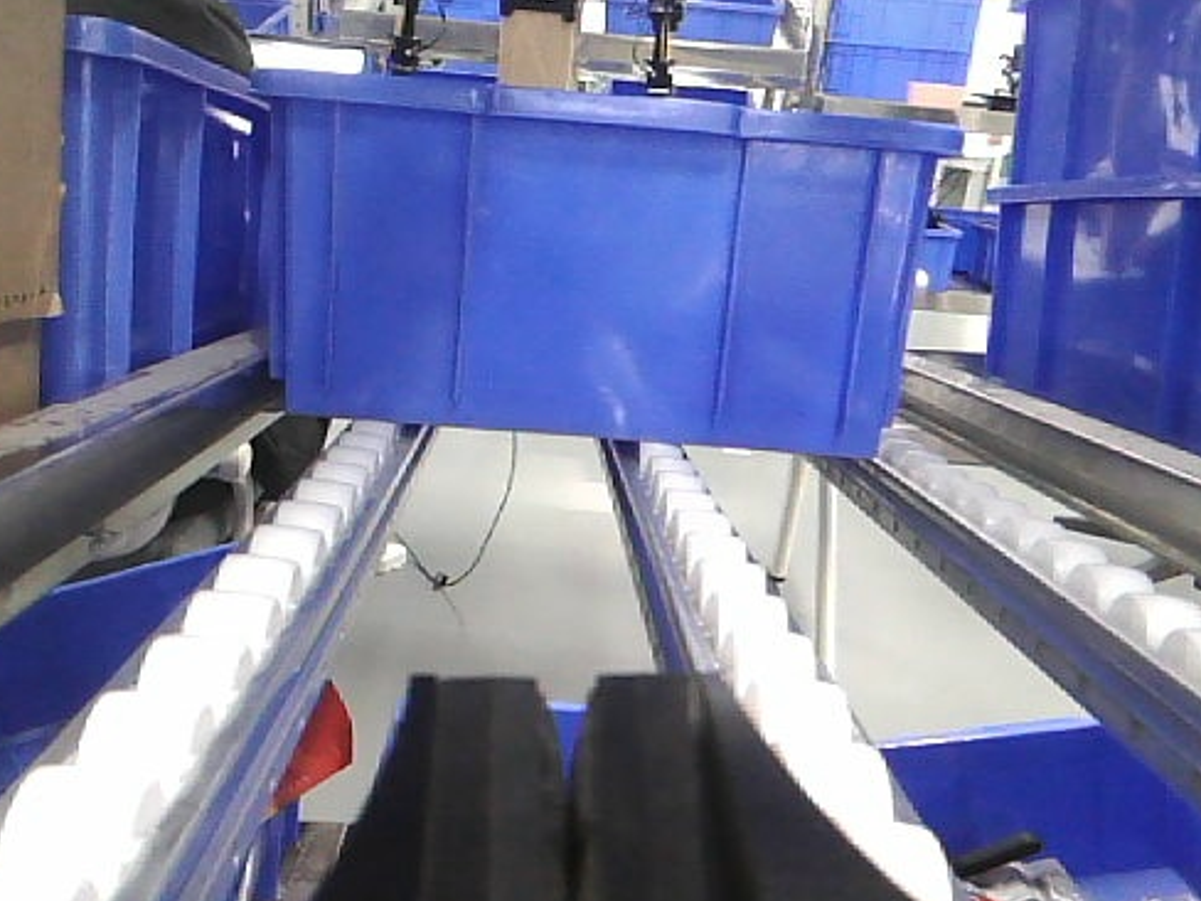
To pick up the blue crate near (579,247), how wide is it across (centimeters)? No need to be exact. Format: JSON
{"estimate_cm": 17}

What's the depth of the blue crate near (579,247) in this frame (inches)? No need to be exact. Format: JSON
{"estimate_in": 24}

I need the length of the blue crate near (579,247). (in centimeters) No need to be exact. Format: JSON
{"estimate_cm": 33}

